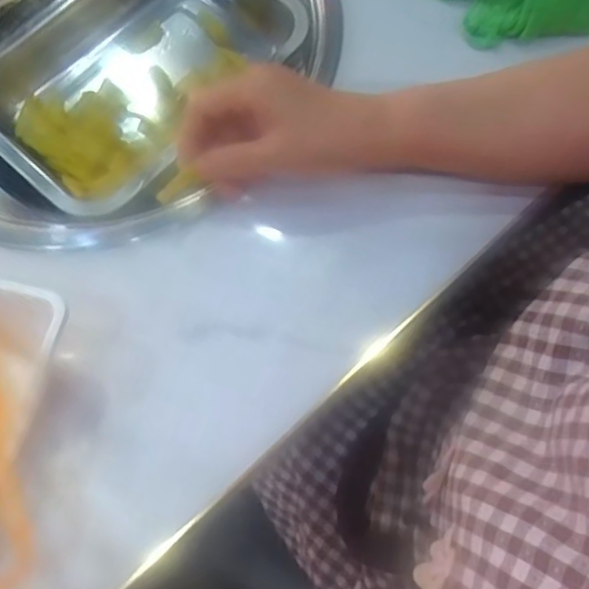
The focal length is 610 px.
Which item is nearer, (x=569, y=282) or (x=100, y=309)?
(x=569, y=282)

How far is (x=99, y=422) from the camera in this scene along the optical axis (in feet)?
1.296

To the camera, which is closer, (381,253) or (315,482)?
(381,253)

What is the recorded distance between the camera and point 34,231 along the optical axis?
443 mm

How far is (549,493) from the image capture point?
29.1 cm

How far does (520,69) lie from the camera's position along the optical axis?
39.2 cm

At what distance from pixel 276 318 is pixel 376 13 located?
16.37 inches

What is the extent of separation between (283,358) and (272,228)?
9.1cm

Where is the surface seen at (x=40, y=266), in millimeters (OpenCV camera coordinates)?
(-178, -20, 431)

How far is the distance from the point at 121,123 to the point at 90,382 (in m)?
0.238

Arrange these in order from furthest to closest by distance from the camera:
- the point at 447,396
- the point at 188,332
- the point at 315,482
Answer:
the point at 315,482
the point at 447,396
the point at 188,332

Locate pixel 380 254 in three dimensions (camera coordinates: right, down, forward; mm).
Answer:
(60, -29, 424)

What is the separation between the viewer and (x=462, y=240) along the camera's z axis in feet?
1.385

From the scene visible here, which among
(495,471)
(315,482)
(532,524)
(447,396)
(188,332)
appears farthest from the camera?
(315,482)

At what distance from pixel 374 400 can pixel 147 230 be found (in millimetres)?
292

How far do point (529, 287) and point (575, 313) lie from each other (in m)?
0.317

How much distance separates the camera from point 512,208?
16.76 inches

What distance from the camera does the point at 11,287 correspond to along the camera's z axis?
350 mm

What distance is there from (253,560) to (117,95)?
0.772m

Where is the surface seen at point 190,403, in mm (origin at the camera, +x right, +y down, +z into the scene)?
(-67, 70, 401)

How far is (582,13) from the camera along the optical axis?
0.460 metres

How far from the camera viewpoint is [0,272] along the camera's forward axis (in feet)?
1.413

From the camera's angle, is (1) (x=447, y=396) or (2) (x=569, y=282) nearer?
(2) (x=569, y=282)
